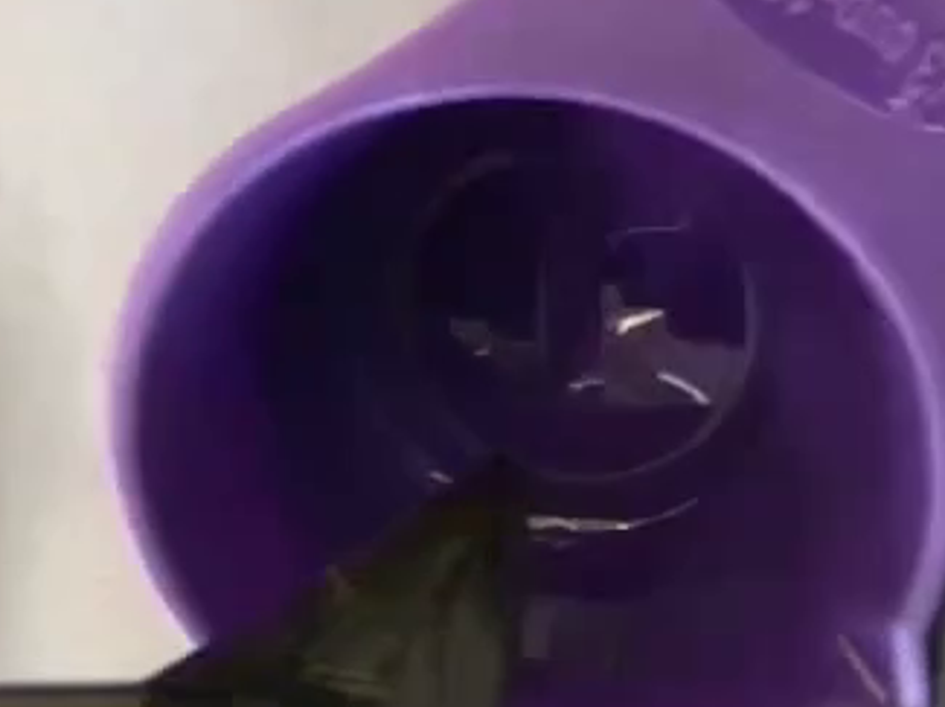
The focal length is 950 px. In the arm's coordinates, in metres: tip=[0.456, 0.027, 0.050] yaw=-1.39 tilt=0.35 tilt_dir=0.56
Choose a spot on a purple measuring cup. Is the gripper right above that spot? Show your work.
Purple measuring cup: at (545, 350)
Where the gripper would land: (707, 464)
Error right in the image ~ -0.023 m
Error up in the image ~ 0.015 m
Image right, in the arm's axes = (cos(yaw), sin(yaw)) = (cos(-1.39), sin(-1.39)) = (0.180, -0.984)
Image up, in the arm's axes = (-sin(yaw), cos(yaw)) = (0.984, 0.180)
Move = error right * image right + error up * image up = -0.023 * (0.180, -0.984) + 0.015 * (0.984, 0.180) = (0.011, 0.025) m
Target = tip + move = (0.456, 0.027) + (0.011, 0.025) = (0.467, 0.052) m
Distance to move = sqrt(0.011**2 + 0.025**2) = 0.027 m
Lined up (within 0.02 m)? 0.027 >= 0.02, so no
